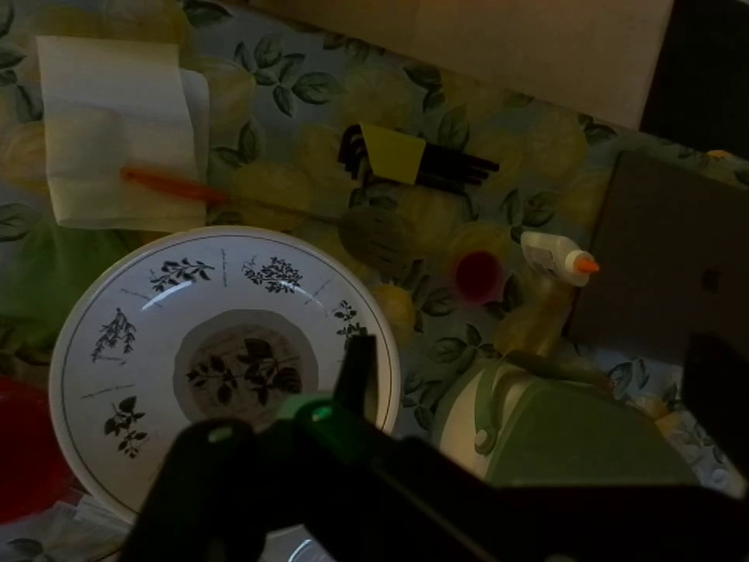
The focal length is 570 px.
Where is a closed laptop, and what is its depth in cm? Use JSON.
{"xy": [704, 265], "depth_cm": 77.4}
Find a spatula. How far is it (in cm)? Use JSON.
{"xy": [173, 186], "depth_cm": 57.8}
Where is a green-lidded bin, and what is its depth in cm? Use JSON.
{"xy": [586, 437], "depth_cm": 50.8}
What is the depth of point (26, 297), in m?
0.561
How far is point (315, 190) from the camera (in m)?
0.623
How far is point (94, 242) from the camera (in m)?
0.565
